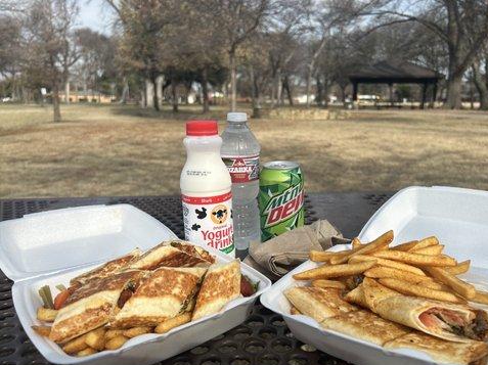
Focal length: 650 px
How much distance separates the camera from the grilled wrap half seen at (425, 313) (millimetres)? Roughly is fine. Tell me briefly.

It's roughly 536 millimetres from the lens.

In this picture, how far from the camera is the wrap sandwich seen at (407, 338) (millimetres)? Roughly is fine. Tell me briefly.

The depth is 519 millimetres.

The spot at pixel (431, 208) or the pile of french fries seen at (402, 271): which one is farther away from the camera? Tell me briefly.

The spot at pixel (431, 208), by depth.

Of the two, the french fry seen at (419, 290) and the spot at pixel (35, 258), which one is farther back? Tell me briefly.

The spot at pixel (35, 258).

